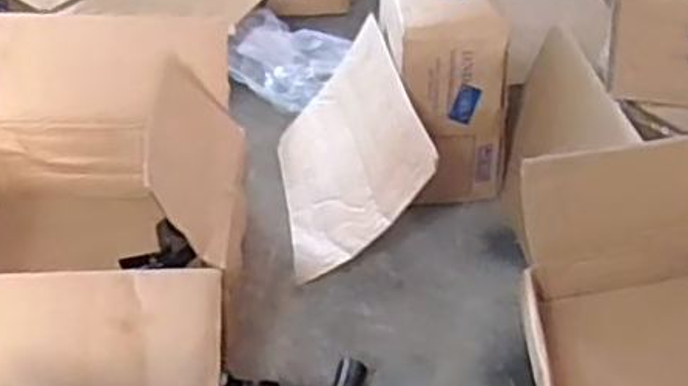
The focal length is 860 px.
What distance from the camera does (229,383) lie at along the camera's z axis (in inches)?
37.29

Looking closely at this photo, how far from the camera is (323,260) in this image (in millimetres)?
1112

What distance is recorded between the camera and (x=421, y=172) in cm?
103.7

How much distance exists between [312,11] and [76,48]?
643 mm

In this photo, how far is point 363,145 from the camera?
1164 mm

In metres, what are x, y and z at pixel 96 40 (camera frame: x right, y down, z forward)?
(-0.318, -0.198, 1.129)

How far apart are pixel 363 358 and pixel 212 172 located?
28.1 centimetres

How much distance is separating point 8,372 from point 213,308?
21.1 cm

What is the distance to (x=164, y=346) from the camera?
930 millimetres

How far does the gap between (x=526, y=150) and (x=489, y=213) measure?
0.108 metres

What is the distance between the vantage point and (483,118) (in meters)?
1.135

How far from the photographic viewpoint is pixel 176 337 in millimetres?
932

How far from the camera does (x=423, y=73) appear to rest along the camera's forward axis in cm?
109.4

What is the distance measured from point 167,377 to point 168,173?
21.3 cm

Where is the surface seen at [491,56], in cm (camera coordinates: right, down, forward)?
(18.9, -17.4, 108.3)

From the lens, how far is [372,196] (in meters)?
1.110

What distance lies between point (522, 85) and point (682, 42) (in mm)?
355

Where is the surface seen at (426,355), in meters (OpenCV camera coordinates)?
(0.103, 0.198, 1.066)
